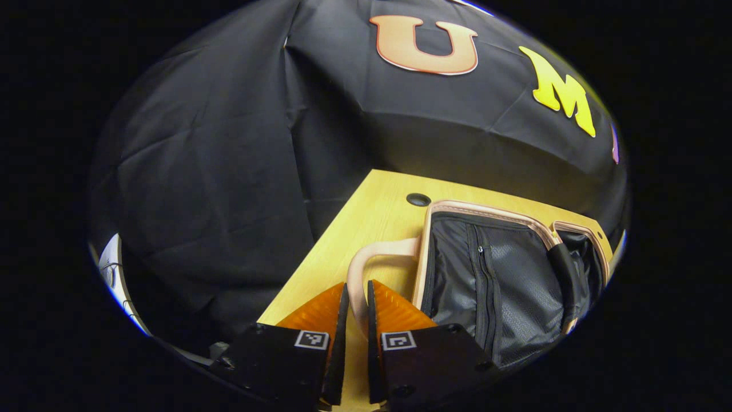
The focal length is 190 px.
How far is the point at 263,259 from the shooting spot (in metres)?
0.46

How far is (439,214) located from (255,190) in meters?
0.41

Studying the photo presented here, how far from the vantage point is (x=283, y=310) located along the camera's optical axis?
156mm

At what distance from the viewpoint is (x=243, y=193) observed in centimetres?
37.7

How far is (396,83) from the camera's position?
312 millimetres

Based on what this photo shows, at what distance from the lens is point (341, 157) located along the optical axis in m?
0.46

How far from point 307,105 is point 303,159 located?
166 millimetres

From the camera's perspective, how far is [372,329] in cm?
7.6

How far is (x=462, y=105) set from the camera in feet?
0.98

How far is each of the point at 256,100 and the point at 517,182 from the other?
704 millimetres

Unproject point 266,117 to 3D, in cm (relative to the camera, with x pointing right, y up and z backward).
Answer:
(-24.0, 24.9, -34.0)

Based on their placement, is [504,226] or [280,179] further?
[280,179]

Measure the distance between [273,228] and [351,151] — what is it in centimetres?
31.3

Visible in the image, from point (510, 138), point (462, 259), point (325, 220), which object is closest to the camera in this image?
point (462, 259)

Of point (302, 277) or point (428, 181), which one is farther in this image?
point (428, 181)

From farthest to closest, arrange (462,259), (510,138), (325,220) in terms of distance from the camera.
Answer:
(325,220) > (510,138) > (462,259)

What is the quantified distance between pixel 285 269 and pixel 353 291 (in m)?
0.46

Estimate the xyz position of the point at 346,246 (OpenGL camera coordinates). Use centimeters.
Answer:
(-2.6, -6.1, -24.5)

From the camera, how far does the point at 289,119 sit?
374mm

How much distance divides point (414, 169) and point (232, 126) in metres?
0.47

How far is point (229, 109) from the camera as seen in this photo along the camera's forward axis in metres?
0.27

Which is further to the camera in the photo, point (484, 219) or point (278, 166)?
point (278, 166)

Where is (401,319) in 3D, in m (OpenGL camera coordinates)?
(0.020, -0.071, -0.083)
